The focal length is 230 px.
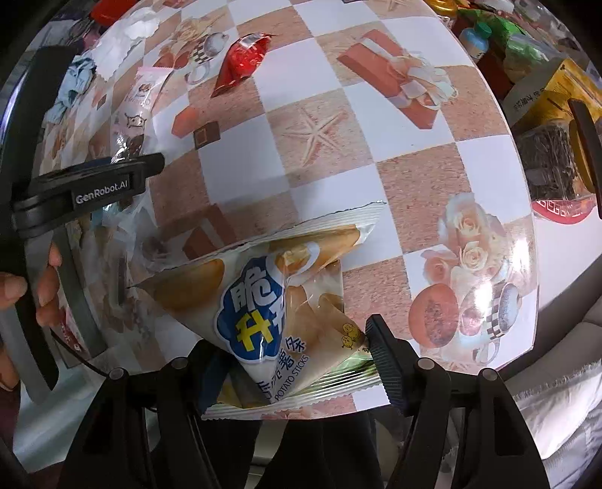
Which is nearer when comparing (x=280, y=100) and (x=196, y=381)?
(x=196, y=381)

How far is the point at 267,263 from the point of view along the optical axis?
8.1 cm

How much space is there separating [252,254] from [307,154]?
0.296 feet

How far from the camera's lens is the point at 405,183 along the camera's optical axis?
0.13 m

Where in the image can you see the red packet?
[240,60]

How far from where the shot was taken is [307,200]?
14.7cm

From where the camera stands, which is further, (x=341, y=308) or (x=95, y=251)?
(x=95, y=251)

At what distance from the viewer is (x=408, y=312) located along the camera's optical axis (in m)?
0.15

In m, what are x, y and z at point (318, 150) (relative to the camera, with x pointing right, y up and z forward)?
(0.016, 0.072, 0.137)

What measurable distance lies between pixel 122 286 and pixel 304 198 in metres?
0.19

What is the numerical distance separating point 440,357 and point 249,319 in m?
0.16

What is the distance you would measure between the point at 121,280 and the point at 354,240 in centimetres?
21.1

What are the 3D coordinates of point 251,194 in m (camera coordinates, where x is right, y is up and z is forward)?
(-0.029, 0.047, 0.156)

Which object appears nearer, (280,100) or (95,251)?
(280,100)

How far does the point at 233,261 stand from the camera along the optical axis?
0.08 meters

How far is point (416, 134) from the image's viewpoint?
118mm

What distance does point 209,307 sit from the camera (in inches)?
3.05

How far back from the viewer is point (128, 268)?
0.17 meters
